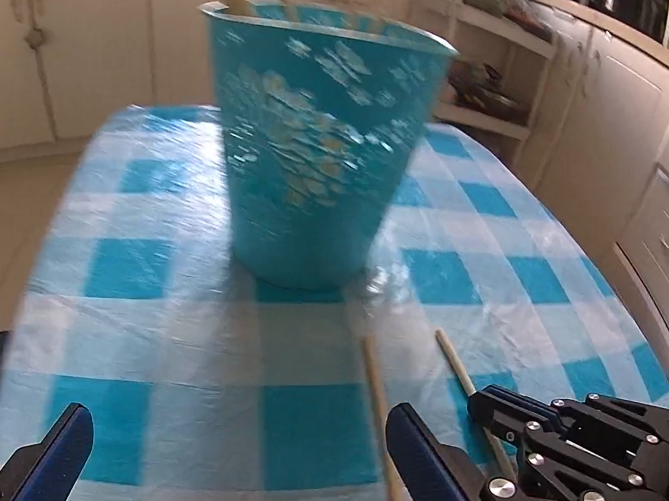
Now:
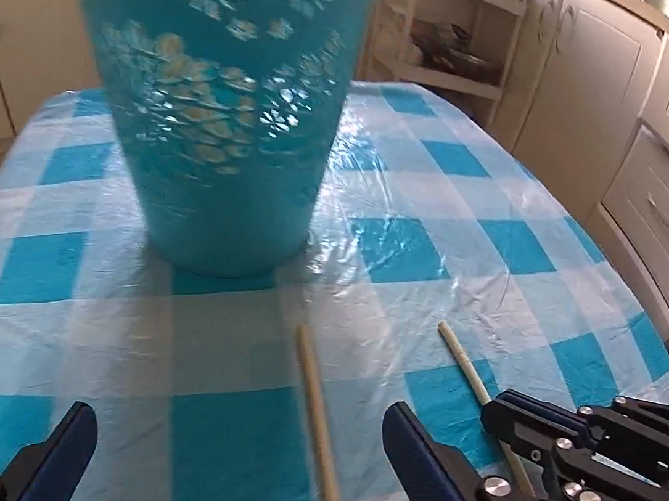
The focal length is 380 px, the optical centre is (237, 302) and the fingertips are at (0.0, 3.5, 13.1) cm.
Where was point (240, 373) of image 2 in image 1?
[317, 370]
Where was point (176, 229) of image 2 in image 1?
[267, 246]
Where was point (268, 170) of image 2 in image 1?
[355, 205]
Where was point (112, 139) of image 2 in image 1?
[187, 158]
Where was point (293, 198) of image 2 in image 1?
[364, 228]
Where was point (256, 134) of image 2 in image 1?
[353, 175]
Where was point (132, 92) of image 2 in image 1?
[258, 128]
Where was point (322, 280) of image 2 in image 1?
[380, 298]
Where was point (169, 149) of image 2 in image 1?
[281, 180]
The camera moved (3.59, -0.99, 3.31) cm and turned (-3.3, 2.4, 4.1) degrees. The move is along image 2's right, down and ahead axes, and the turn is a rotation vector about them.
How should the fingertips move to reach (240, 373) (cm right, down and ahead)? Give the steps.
Match in image 1: (317, 370)
Lens distortion: small
With the camera's turn undone = (317, 370) rotated by (3.3, -2.4, -4.1) degrees = (304, 342)
Disparity in x = 304 - 240 = 64 px
Pixels from centre = 304 - 237 = 67 px
Depth = (focal length * move right - pixels from centre * move ahead) / disparity = (380 * 3.59 - 67 * 3.31) / 64 = (1364.2 - 221.77) / 64 = 1142.43 / 64 = 17.9 cm
Right of the camera = (x - centre x) * depth / focal length = (240 - 237) * 17.9 / 380 = 0.1 cm
Down from the camera = (y - centre y) * depth / focal length = (373 - 302) * 17.9 / 380 = 3.3 cm
From the fingertips = (right, down, depth) - fingertips = (0.1, 3.3, 17.9) - (0.0, 3.5, 13.1) = (0.1, -0.2, 4.8) cm
Would closing now pinch that exact spot? no
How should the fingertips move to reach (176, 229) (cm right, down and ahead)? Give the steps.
Match in image 1: (267, 246)
Lens distortion: small
With the camera's turn undone = (267, 246) rotated by (3.3, -2.4, -4.1) degrees = (246, 222)
Disparity in x = 246 - 176 = 70 px
Pixels from centre = 246 - 237 = 9 px
Depth = (focal length * move right - pixels from centre * move ahead) / disparity = (380 * 3.59 - 9 * 3.31) / 70 = (1364.2 - 29.79) / 70 = 1334.41 / 70 = 19.1 cm
Right of the camera = (x - centre x) * depth / focal length = (176 - 237) * 19.1 / 380 = -3.1 cm
Down from the camera = (y - centre y) * depth / focal length = (229 - 302) * 19.1 / 380 = -3.7 cm
From the fingertips = (right, down, depth) - fingertips = (-3.1, -3.7, 19.1) - (0.0, 3.5, 13.1) = (-3.1, -7.2, 6.0) cm
Would closing now pinch that exact spot? no
